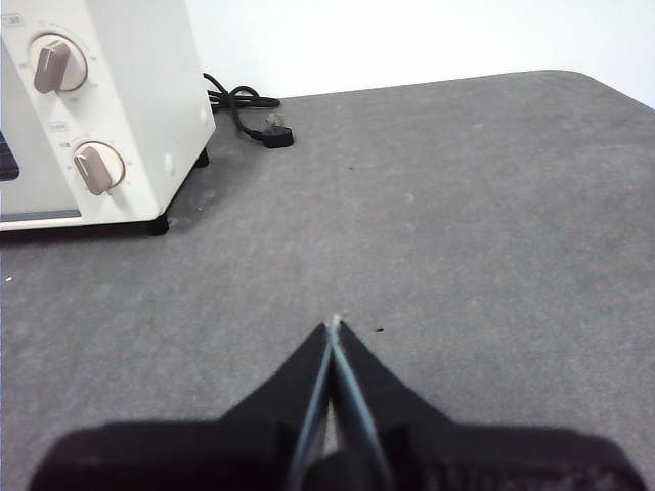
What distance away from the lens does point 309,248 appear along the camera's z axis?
378 millimetres

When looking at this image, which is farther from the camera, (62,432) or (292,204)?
(292,204)

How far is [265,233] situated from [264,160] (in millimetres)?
164

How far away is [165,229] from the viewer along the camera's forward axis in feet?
1.352

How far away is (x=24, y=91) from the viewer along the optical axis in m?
0.323

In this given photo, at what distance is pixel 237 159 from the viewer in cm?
54.6

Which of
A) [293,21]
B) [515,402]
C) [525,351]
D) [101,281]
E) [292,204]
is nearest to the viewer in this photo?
[515,402]

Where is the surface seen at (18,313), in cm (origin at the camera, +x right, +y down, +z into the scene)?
(-22.9, 5.0, 33.5)

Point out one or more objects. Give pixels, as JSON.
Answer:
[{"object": "black power cord", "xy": [237, 101]}]

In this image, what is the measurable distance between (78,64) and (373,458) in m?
0.333

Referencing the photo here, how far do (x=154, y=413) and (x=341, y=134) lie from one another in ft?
1.367

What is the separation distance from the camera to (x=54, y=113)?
0.327 metres

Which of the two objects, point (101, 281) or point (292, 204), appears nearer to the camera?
point (101, 281)

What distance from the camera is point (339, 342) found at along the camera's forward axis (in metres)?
0.114

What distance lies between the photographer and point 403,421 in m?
0.079

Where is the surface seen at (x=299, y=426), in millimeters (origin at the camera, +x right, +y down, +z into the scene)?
(-6, 30, 77)

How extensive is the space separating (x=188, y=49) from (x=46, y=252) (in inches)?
9.39

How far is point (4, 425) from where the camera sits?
0.255m
